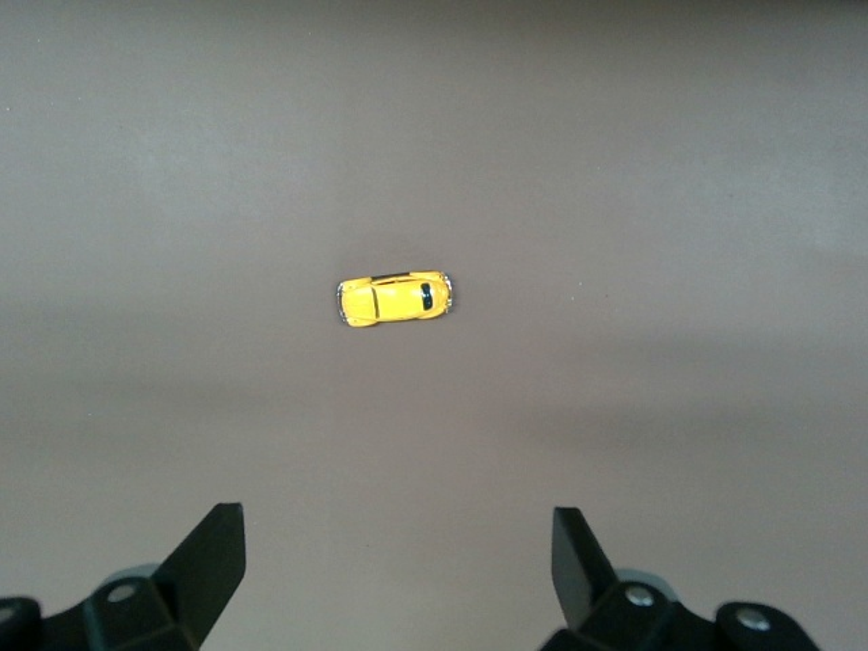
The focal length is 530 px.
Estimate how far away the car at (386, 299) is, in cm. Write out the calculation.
Physical size: about 11.1 cm
Edges: (340, 305), (451, 291)
Size in pixels = sqrt((451 - 340)^2 + (305 - 291)^2) = 112 px
Distance from the camera = focal length * physical size / size in pixels = 530 * 11.1 / 112 = 52.5 cm
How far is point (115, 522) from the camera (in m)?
0.59
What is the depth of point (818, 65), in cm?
48.4
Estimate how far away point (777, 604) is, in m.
0.57
